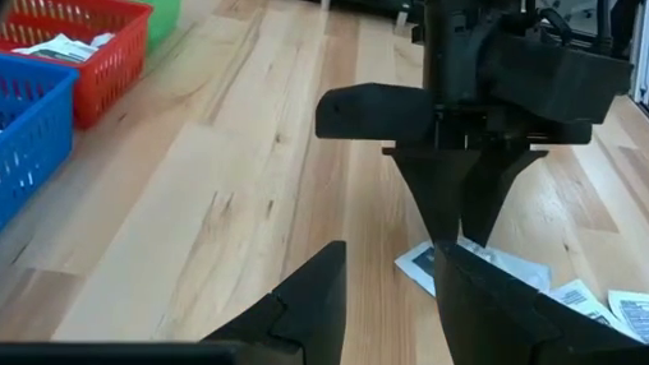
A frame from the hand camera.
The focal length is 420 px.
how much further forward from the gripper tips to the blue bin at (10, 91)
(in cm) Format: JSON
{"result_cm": 16.2}

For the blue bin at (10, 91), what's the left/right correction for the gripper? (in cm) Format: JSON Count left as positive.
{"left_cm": 22.4}

